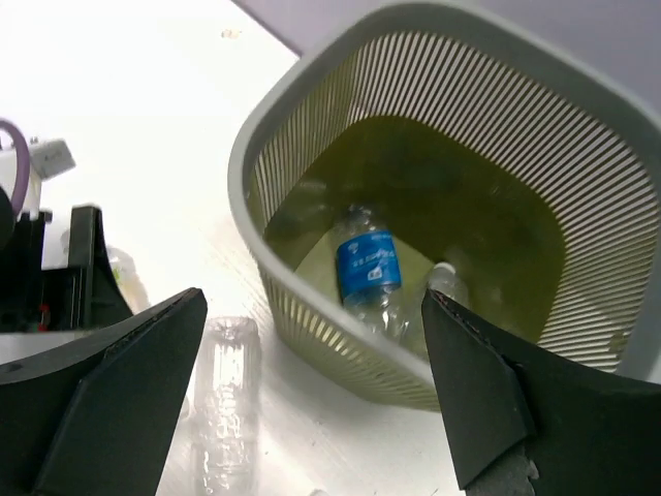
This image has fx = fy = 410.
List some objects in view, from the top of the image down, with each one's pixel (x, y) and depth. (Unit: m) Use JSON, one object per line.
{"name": "gray plastic basket", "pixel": [592, 153], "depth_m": 0.300}
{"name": "clear plastic bottle", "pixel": [370, 277], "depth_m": 0.450}
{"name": "clear plastic bottle", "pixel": [443, 278], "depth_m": 0.462}
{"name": "clear plastic bottle", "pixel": [225, 445], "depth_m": 0.423}

